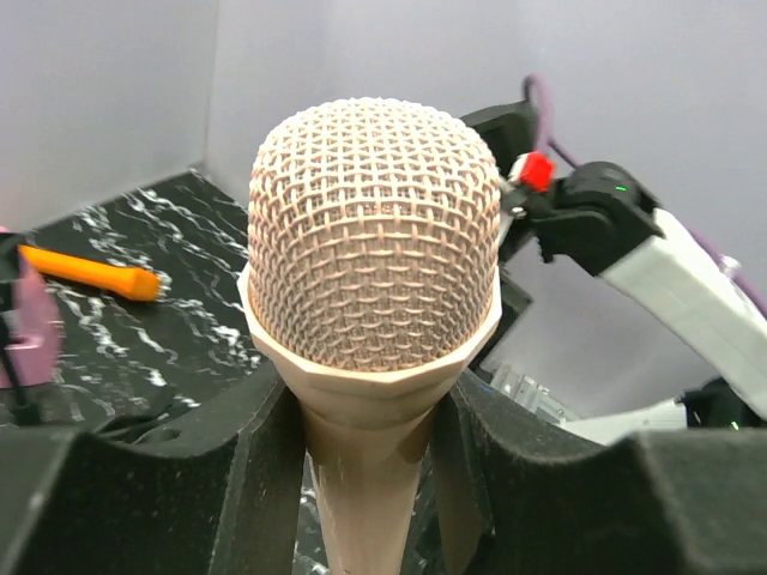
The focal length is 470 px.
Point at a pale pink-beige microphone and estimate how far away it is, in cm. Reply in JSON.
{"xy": [368, 282], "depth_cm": 7.7}
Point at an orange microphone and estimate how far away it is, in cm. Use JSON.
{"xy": [137, 284], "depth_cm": 68.3}
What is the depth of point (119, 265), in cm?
74.7
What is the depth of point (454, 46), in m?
0.642
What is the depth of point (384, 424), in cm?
10.0
